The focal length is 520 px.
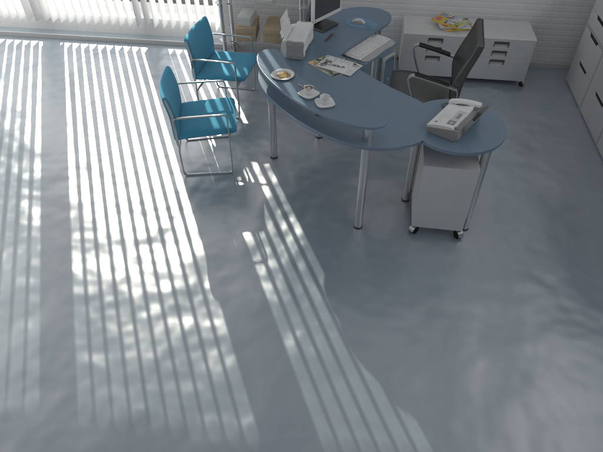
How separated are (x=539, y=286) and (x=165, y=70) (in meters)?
3.10

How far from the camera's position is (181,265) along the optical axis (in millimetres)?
3516

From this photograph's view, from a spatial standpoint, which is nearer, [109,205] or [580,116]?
[109,205]

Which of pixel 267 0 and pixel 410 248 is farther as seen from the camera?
pixel 267 0

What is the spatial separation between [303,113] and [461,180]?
3.68ft

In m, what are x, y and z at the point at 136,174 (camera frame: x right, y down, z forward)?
(-1.33, -0.42, 4.22)

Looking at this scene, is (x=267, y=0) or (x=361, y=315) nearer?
(x=361, y=315)

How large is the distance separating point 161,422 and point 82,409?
439 mm

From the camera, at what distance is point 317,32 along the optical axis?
4357 millimetres

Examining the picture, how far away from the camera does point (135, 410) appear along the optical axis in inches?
110

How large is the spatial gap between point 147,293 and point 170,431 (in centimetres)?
95

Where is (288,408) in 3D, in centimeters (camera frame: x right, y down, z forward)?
(-7, 97, 279)

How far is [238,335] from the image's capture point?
10.2ft

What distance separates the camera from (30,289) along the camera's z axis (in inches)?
133

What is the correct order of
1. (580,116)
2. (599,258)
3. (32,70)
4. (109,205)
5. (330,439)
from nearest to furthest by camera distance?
(330,439) → (599,258) → (109,205) → (580,116) → (32,70)

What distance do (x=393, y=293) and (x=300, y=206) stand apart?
103 cm

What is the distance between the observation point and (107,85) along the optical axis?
5.25 meters

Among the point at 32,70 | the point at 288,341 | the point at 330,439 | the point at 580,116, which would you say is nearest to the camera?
the point at 330,439

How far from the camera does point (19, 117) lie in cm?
483

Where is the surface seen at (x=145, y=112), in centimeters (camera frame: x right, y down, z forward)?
(-146, -107, 489)

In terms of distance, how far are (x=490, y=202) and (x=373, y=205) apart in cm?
90

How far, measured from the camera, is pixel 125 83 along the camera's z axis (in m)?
5.27

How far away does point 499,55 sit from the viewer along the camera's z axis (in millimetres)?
5034
